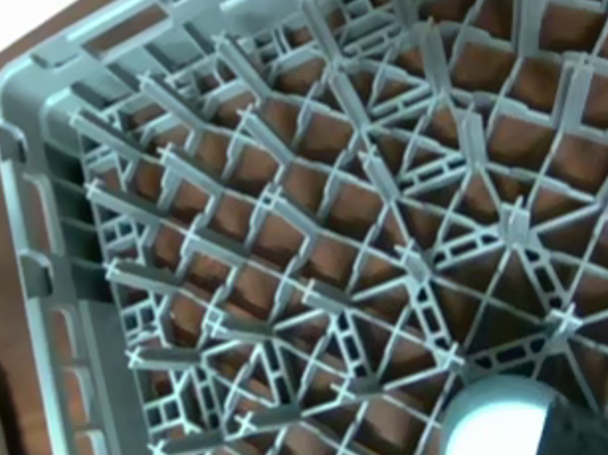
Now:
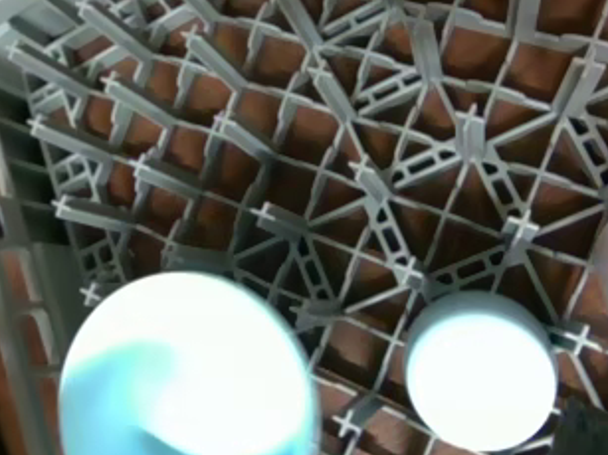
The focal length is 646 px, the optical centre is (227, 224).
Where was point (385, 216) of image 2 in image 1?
[425, 296]
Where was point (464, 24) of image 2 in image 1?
[509, 113]
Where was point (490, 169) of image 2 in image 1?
[532, 256]
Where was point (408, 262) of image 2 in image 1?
[449, 345]
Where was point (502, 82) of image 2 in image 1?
[546, 171]
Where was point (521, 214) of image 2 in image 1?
[564, 305]
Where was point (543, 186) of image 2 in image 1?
[586, 277]
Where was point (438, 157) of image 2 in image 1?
[481, 241]
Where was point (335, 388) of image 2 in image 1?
out of view
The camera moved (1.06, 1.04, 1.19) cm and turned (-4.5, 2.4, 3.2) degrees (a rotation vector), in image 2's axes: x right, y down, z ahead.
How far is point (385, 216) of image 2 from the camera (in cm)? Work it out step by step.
Match in image 1: (425, 296)
Lens distortion: small
With the camera's turn undone = (425, 296) rotated by (4.5, -2.4, -3.2) degrees = (397, 234)
Disparity in y = 234 - 216 = 18 px
Pixels from centre = 234 - 224 = 10 px
Depth = (focal length × move down - pixels from centre × move ahead) / disparity = (646 × 1.04 - 10 × 1.19) / 18 = (671.84 - 11.9) / 18 = 659.94 / 18 = 36.7 cm
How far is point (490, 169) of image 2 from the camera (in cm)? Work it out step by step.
Match in image 1: (532, 256)
Lens distortion: small
With the camera's turn undone = (532, 256) rotated by (4.5, -2.4, -3.2) degrees = (499, 189)
Disparity in y = 189 - 169 = 20 px
Pixels from centre = 189 - 224 = -35 px
Depth = (focal length × move down - pixels from centre × move ahead) / disparity = (646 × 1.04 - (-35) × 1.19) / 20 = (671.84 - (-41.65)) / 20 = 713.49 / 20 = 35.7 cm
